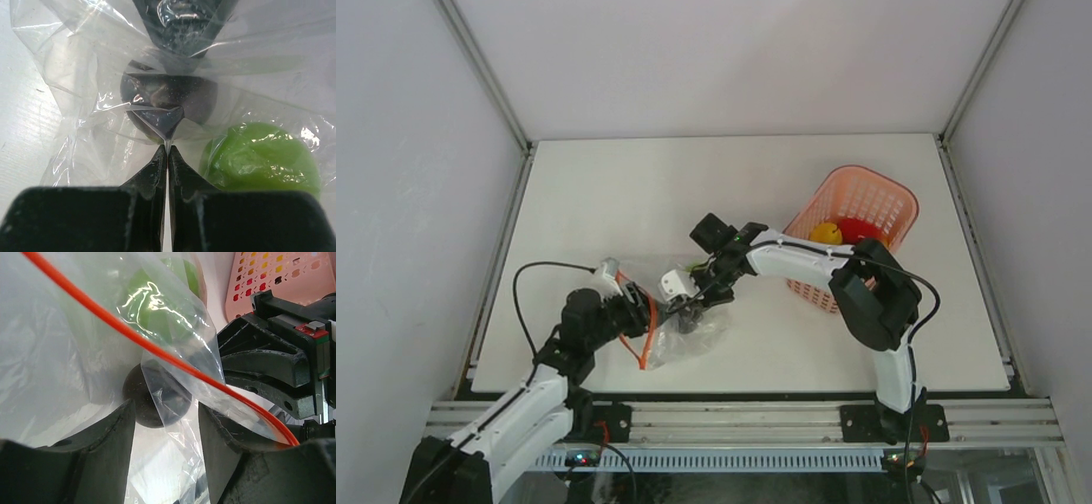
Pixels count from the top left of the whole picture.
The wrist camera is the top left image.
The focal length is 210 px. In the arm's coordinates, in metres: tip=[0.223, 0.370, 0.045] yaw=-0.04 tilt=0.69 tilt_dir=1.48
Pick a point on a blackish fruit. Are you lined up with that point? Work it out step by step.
Blackish fruit: pixel (168, 99)
Spot straight below the gripper: (165, 137)
Gap right in the picture ≈ 0.002 m
Gap up in the picture ≈ 0.034 m
Picture right, in the arm's axes = (cos(yaw), sin(yaw)) = (cos(-0.04), sin(-0.04)) = (0.999, -0.040)
Picture up, in the arm's axes = (-sin(yaw), cos(yaw)) = (0.040, 0.999)
Move = gap right × picture right + gap up × picture up = 0.002 × (0.999, -0.040) + 0.034 × (0.040, 0.999) = (0.003, 0.034) m
New position = tip + move = (0.223, 0.370) + (0.003, 0.034) = (0.226, 0.404) m
Distance to move = √(0.003² + 0.034²) = 0.034 m
Lined up (within 0.02 m)? 0.034 ≥ 0.02, so no
